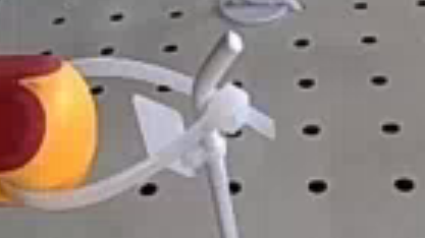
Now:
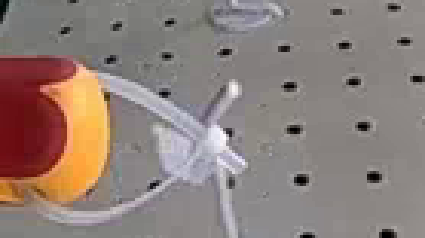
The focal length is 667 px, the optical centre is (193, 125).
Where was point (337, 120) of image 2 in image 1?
[360, 121]
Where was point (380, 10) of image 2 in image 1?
[409, 5]
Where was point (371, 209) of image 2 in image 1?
[400, 221]
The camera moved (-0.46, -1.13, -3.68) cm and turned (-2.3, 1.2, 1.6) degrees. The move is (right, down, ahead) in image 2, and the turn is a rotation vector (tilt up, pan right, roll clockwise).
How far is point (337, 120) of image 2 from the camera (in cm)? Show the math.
Match in image 1: (360, 121)
Lens distortion: small
With the camera's turn undone = (360, 121) rotated by (2.3, -1.2, -1.6) degrees = (345, 90)
Shift in y = 90 − 120 = -30 px
Pixels from centre = 90 − 125 = -35 px
Depth = (focal length × move down − pixels from centre × move ahead) ÷ shift = (667 × (-1.13) − (-35) × (-3.68)) ÷ (-30) = (-753.71 − 128.8) ÷ (-30) = -882.51 ÷ (-30) = 29.4 cm
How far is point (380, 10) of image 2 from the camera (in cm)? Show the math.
Match in image 1: (409, 5)
Lens distortion: small
With the camera's turn undone = (409, 5) rotated by (2.3, -1.2, -1.6) degrees = (392, -28)
Shift in y = -28 − 10 = -38 px
Pixels from centre = -28 − 125 = -153 px
Depth = (focal length × move down − pixels from centre × move ahead) ÷ shift = (667 × (-1.13) − (-153) × (-3.68)) ÷ (-38) = (-753.71 − 563.04) ÷ (-38) = -1316.75 ÷ (-38) = 34.7 cm
